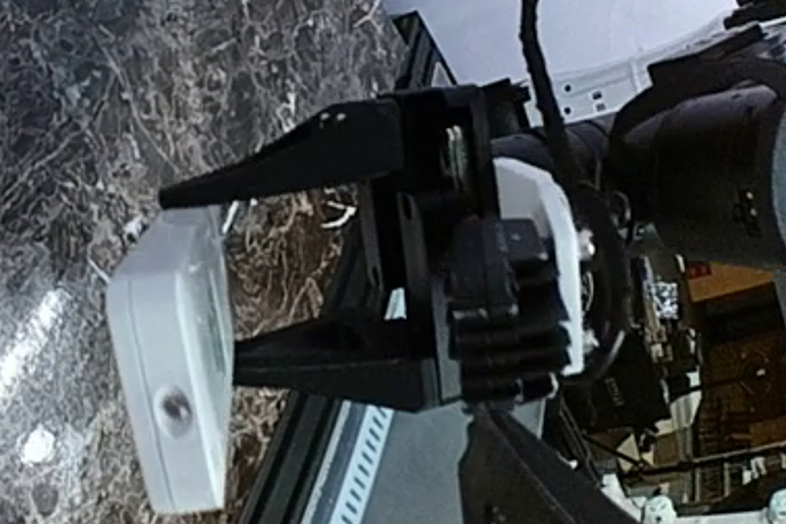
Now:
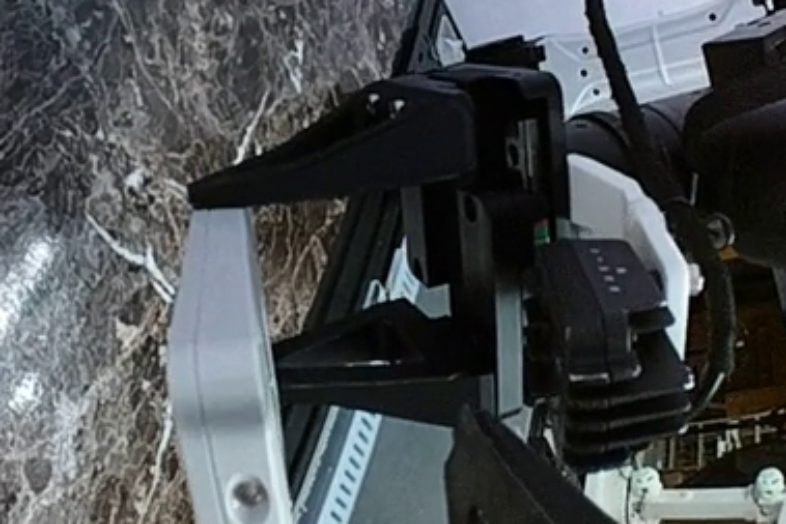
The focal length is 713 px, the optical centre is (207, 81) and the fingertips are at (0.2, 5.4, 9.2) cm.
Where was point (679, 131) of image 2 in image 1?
[608, 138]
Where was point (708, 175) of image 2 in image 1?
[635, 176]
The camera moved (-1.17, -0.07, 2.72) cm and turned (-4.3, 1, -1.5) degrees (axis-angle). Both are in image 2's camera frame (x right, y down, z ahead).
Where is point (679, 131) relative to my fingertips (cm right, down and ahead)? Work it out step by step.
In image 1: (608, 138)
Lens distortion: too large to triangulate
Estimated depth ≈ 19.6 cm
Right of the camera ≈ 15.3 cm
Down from the camera ≈ 1.6 cm
From the fingertips = (right, down, depth) - fingertips = (15.3, 1.6, 19.6) - (0.2, 5.4, 9.2) = (15.1, -3.8, 10.4) cm
Would closing now pinch that exact spot? no
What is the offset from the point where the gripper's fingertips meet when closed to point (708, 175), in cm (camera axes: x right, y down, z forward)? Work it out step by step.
In image 1: (635, 176)
Lens distortion: too large to triangulate
Estimated depth ≈ 18.1 cm
Right of the camera ≈ 15.4 cm
Down from the camera ≈ 2.9 cm
From the fingertips = (right, down, depth) - fingertips = (15.4, 2.9, 18.1) - (0.2, 5.4, 9.2) = (15.2, -2.5, 8.9) cm
Would closing now pinch that exact spot? no
